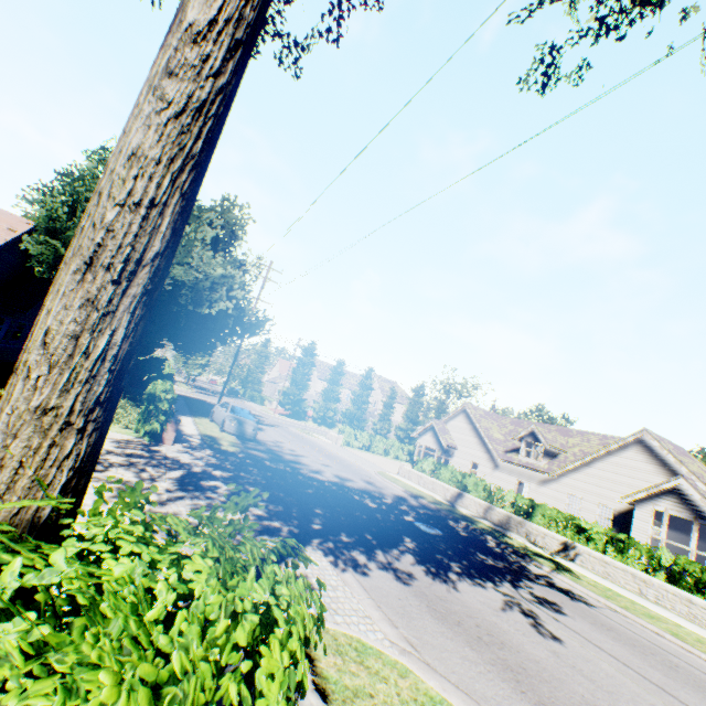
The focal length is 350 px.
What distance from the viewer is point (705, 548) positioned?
25422 mm

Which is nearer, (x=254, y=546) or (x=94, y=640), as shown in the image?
(x=94, y=640)

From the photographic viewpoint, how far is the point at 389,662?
4.72 metres

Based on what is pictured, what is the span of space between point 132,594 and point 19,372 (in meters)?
1.42

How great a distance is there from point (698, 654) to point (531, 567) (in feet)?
13.8

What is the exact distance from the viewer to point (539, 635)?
709cm

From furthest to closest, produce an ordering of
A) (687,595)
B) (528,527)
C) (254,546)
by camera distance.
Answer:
1. (528,527)
2. (687,595)
3. (254,546)

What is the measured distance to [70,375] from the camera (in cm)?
198

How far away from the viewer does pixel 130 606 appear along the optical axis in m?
1.30

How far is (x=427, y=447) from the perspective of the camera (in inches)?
1523

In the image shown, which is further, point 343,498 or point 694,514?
point 694,514

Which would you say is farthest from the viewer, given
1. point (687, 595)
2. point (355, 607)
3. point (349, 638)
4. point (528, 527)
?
point (528, 527)

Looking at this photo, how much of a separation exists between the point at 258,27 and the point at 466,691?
7.56 metres

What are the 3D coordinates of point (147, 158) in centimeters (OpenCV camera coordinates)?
(-123, -116, 211)

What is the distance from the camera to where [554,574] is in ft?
39.4

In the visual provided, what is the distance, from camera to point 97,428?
2152mm

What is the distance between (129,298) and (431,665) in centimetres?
616

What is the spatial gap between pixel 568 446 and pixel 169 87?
34.0 m

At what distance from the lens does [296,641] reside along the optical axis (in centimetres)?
145

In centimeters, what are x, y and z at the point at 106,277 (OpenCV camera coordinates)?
(-142, -44, 204)

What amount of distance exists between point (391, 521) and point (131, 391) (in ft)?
74.0

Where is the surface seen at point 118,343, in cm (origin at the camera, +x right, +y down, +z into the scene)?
(-142, -6, 214)

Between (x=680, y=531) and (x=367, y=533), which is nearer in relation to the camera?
(x=367, y=533)
